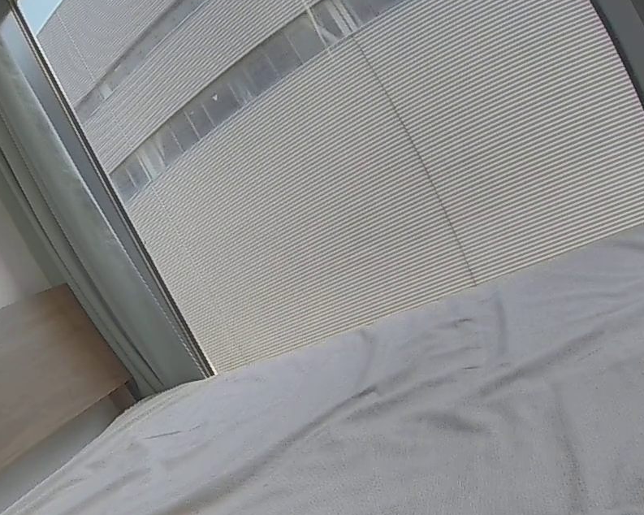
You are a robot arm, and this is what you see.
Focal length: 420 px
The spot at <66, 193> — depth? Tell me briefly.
The spot at <66, 193> sits about 112.1 cm away.

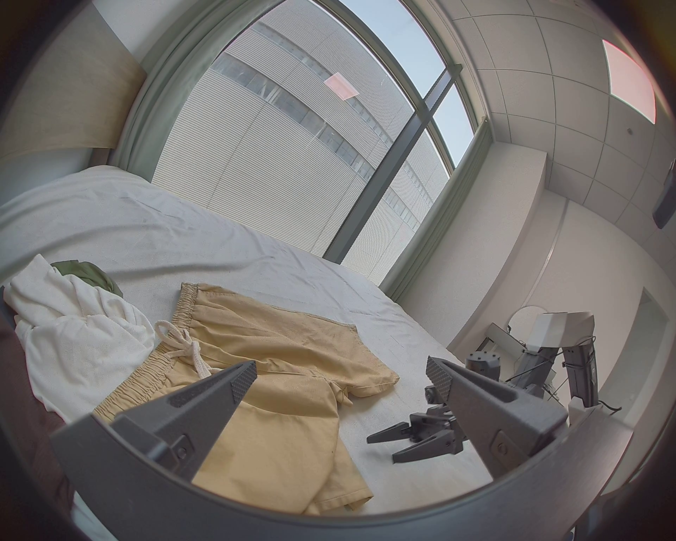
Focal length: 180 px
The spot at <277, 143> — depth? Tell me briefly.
The spot at <277, 143> sits about 96.7 cm away.

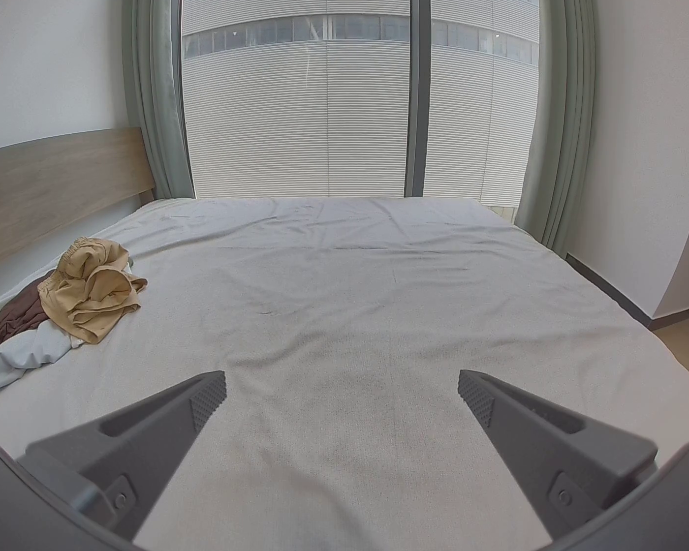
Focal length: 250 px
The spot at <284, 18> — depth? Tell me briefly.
The spot at <284, 18> sits about 98.4 cm away.

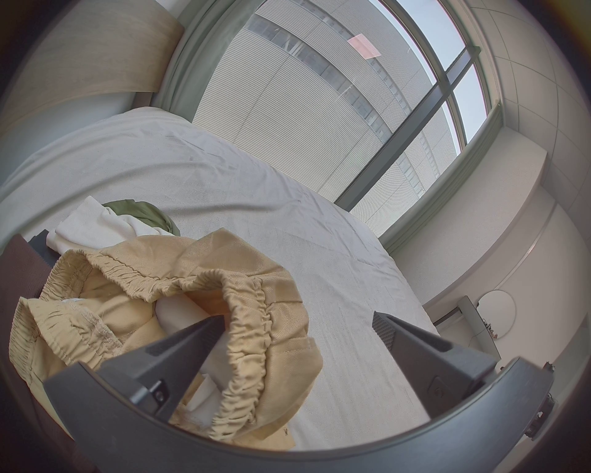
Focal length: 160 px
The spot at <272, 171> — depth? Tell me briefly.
The spot at <272, 171> sits about 86.4 cm away.

